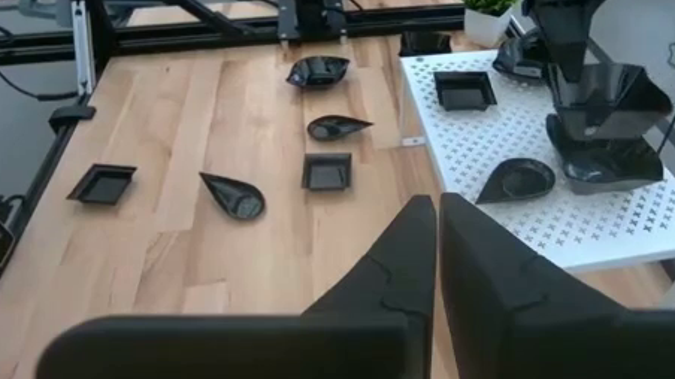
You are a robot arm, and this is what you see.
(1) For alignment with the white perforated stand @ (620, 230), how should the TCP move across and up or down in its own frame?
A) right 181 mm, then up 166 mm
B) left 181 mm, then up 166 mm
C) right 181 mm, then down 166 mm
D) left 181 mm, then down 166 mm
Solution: C
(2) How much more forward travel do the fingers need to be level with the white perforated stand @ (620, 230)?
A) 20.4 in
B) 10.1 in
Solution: B
